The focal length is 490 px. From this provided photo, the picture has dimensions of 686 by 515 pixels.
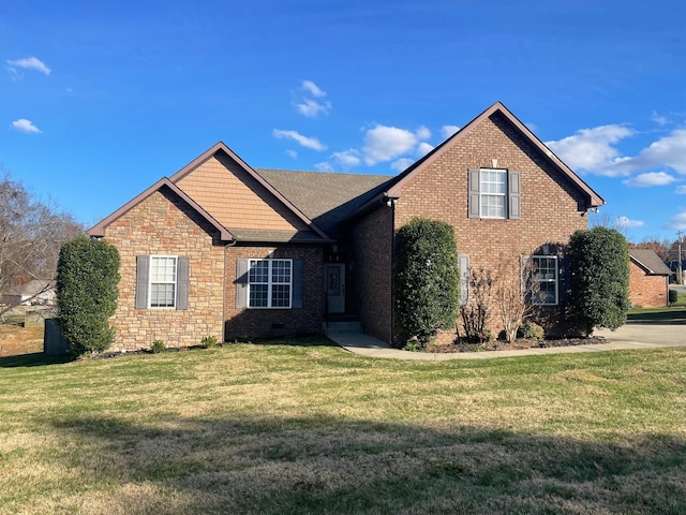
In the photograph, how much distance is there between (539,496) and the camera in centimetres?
418

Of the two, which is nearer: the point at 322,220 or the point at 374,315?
the point at 374,315

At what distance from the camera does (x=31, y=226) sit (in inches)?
1266

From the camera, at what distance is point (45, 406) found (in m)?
8.14

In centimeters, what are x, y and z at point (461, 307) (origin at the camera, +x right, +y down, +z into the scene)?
(338, 142, 1414)

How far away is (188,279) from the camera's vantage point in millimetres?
14562

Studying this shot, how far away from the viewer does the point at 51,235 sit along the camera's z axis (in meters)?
34.5

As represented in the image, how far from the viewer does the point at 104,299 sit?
523 inches

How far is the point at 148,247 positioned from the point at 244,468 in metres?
10.8

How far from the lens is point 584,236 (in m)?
14.1

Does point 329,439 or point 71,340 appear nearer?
point 329,439

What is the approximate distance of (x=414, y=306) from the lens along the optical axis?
1277 cm

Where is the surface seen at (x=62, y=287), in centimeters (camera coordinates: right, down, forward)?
(-737, 78, 1302)

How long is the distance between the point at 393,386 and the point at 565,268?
28.1ft

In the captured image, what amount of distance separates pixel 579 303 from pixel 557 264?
4.20 ft

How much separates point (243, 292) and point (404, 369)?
24.2 ft

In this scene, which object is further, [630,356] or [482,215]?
[482,215]

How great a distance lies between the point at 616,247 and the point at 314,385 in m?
9.99

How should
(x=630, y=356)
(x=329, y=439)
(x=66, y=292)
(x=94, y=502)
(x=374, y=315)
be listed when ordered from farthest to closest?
(x=374, y=315)
(x=66, y=292)
(x=630, y=356)
(x=329, y=439)
(x=94, y=502)

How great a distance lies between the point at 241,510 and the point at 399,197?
10.8 metres

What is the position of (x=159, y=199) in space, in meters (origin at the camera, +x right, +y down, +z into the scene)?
(-5.36, -1.70, 14.43)

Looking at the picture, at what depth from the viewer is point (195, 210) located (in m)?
14.6

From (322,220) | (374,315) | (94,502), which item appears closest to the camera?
(94,502)
